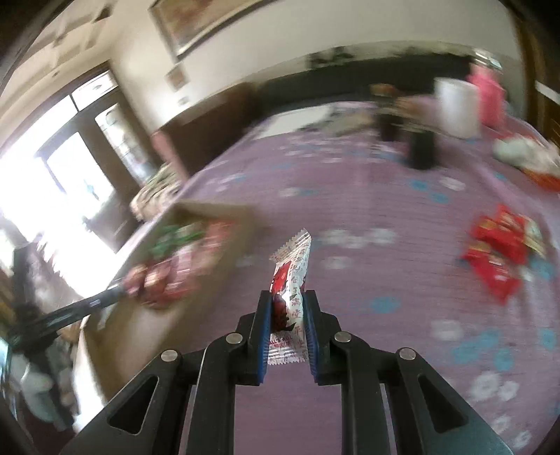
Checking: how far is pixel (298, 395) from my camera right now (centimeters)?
The depth is 12.9cm.

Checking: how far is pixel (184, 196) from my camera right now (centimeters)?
The depth is 43.2cm.

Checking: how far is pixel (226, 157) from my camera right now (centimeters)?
The depth is 51.2cm.

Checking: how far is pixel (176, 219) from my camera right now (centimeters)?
The depth is 35.7cm.

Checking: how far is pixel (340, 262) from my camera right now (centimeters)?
The depth is 19.9cm.

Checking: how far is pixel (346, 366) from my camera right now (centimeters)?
The depth is 6.2cm.

